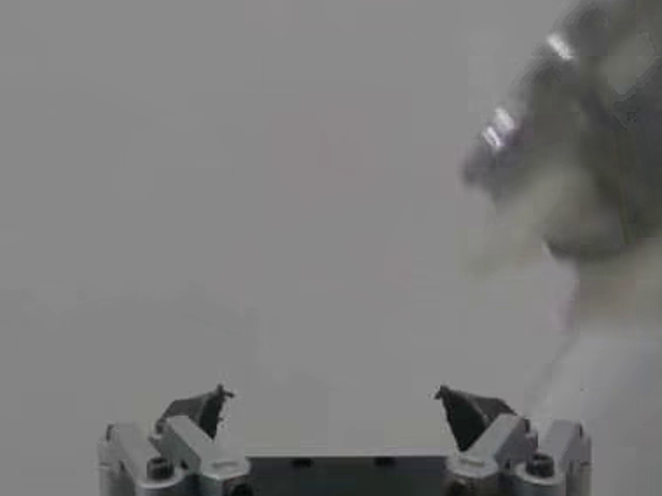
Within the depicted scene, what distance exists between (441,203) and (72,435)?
1.417ft

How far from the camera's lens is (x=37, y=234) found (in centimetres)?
55.9

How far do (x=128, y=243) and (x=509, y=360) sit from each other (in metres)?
0.386

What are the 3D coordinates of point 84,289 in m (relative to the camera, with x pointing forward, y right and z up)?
(0.560, -0.246, -0.041)

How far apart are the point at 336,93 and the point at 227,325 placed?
0.827 ft

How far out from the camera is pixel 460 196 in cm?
56.3

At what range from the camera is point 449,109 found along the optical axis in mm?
566

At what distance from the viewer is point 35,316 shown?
558 millimetres

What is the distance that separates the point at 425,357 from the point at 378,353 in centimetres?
4.6

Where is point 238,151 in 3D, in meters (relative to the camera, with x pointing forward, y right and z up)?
(0.568, -0.092, 0.095)

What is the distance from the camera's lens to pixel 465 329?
55.7 centimetres

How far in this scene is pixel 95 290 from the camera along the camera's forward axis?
56.0 cm

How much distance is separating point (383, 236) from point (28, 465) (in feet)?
1.392

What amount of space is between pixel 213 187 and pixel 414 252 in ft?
0.679

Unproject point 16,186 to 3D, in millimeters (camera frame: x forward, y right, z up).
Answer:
(559, -315, 62)

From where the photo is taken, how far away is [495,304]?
1.821 ft

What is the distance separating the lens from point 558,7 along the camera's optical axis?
453 millimetres

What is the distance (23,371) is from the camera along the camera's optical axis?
21.91 inches
